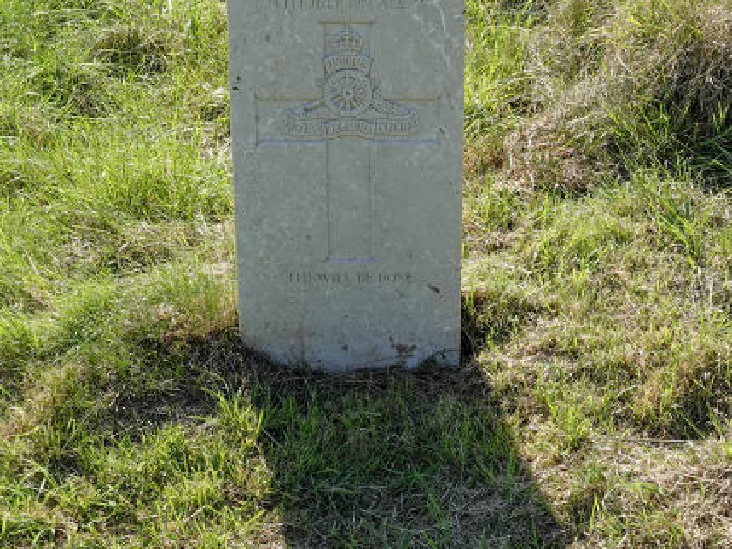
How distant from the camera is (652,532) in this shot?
9.97 feet

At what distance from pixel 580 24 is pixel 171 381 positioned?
2.31 meters

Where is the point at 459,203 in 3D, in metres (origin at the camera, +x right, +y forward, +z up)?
(0.25, 3.47, 0.19)

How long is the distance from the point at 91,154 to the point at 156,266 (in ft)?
2.59

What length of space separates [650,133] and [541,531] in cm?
179

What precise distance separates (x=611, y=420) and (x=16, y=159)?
96.8 inches

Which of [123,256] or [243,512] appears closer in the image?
[243,512]

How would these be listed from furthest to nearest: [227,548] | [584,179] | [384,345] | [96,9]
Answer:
[96,9] > [584,179] > [384,345] > [227,548]

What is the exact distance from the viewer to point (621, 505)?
10.2ft

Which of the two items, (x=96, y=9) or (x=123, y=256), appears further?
(x=96, y=9)

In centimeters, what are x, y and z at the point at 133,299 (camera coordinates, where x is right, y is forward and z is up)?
(-68, 386, -8)

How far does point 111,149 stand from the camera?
15.5ft

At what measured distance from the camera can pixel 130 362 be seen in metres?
3.64

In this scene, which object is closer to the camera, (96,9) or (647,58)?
(647,58)

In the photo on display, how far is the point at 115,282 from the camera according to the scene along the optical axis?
4.02 metres

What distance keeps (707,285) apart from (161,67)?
2.64 meters

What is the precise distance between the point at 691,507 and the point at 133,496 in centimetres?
139

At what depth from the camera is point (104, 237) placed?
430 cm

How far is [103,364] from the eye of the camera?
143 inches

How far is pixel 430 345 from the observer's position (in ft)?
12.0

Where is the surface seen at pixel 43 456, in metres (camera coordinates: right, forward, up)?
(-0.84, 3.37, -0.47)

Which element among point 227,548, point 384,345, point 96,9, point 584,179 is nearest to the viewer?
point 227,548

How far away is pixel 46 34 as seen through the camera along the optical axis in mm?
5666
